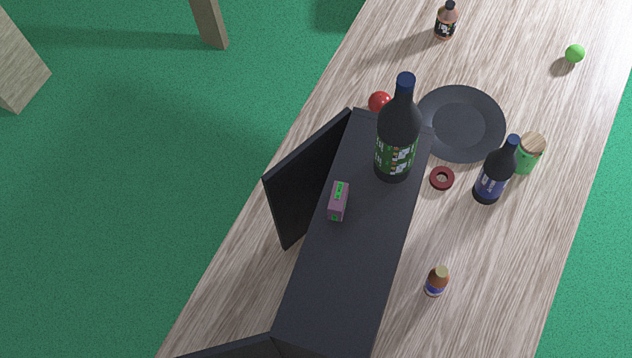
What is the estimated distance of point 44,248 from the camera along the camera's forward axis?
2.590 meters

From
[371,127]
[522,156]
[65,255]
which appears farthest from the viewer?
[65,255]

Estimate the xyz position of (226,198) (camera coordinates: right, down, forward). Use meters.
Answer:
(-0.403, 0.086, 2.656)

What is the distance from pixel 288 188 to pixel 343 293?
307 millimetres

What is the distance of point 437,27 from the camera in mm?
1821

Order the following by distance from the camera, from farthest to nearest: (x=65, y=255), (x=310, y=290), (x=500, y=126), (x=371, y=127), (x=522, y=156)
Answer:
(x=65, y=255) > (x=500, y=126) > (x=522, y=156) > (x=371, y=127) > (x=310, y=290)

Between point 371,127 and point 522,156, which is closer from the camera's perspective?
point 371,127

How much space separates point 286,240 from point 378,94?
0.514 m

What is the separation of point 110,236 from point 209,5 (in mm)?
1145

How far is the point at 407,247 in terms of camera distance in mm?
1567

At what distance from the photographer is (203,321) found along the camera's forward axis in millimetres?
1507

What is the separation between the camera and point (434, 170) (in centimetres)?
164.1

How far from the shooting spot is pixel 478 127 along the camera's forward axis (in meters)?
1.710

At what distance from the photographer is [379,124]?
1.006 m

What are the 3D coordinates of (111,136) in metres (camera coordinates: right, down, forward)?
(-0.984, -0.206, 2.825)

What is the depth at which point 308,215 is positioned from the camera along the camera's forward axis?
4.945 ft

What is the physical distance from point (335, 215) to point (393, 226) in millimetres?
117

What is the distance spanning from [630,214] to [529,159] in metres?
1.283

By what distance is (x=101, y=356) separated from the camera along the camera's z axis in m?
2.377

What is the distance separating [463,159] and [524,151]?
176 millimetres

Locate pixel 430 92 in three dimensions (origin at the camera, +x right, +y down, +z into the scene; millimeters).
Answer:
(343, -260, 1758)
